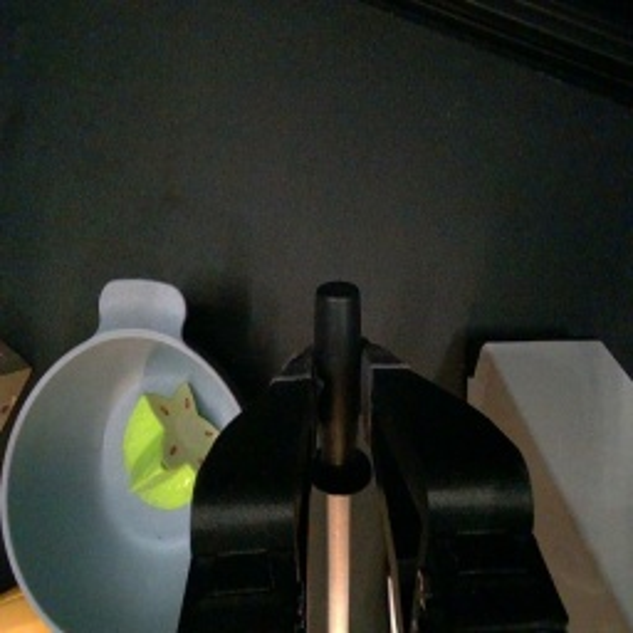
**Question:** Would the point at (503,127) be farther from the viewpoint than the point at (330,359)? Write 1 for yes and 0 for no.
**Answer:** 1

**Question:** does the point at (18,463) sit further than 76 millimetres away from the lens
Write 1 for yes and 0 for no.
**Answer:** 1

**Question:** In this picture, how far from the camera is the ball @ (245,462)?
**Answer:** This photo doesn't show any ball.

